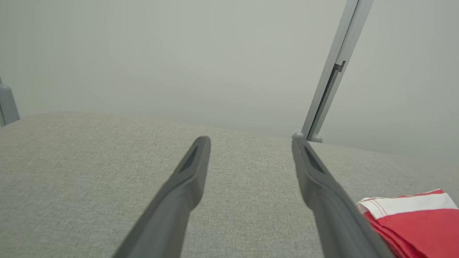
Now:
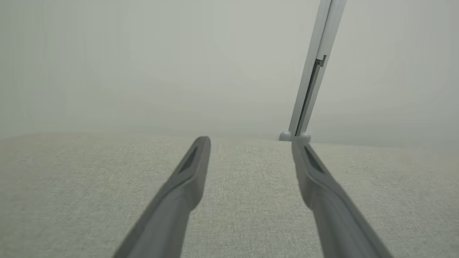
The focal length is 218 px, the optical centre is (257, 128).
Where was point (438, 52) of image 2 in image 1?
[456, 66]
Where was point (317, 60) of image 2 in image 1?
[336, 65]
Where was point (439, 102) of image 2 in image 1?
[453, 116]
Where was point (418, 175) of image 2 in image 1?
[429, 182]
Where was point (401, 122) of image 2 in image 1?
[413, 133]
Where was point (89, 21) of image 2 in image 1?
[123, 11]
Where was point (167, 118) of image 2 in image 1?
[186, 109]
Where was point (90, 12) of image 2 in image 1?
[125, 2]
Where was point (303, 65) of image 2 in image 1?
[322, 69]
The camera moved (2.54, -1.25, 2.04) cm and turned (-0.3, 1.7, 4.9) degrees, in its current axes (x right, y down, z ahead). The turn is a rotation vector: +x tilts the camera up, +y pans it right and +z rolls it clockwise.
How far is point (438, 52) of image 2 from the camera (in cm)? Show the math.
In image 1: (456, 66)
Lens distortion: too large to triangulate
Depth by eye ≈ 65.8 cm
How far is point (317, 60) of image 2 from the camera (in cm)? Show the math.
In image 1: (336, 65)
Lens distortion: small
Corrected for the turn = (336, 65) rotated by (0.3, -1.7, -4.9) degrees = (323, 58)
Parallax in x = 323 − 317 = 6 px, too small to triangulate
Depth by eye ≈ 65.5 cm
